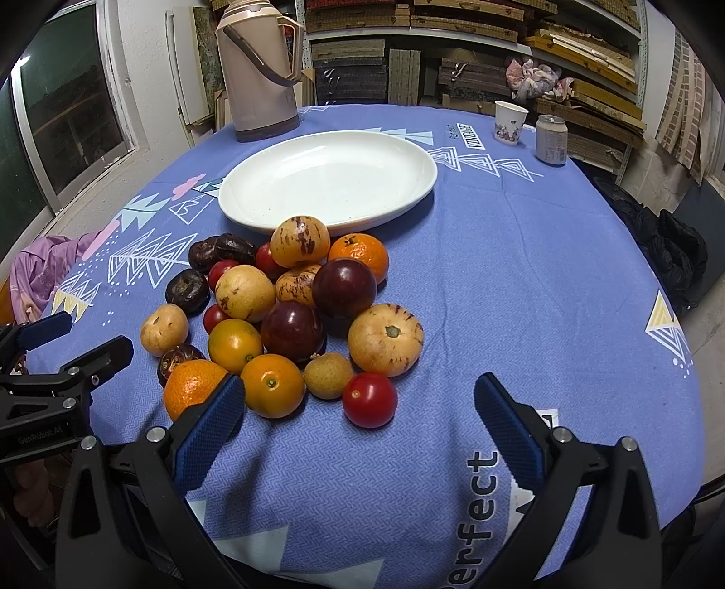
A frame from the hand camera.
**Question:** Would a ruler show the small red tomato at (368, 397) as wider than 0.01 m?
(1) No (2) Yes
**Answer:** (2)

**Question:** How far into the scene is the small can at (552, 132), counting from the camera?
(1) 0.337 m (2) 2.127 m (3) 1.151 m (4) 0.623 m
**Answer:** (1)

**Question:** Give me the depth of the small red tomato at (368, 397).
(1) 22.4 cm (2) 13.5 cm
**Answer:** (2)

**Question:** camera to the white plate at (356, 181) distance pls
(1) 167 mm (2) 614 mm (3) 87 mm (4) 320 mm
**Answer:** (4)

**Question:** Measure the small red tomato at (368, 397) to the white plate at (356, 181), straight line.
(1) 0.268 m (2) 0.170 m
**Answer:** (1)

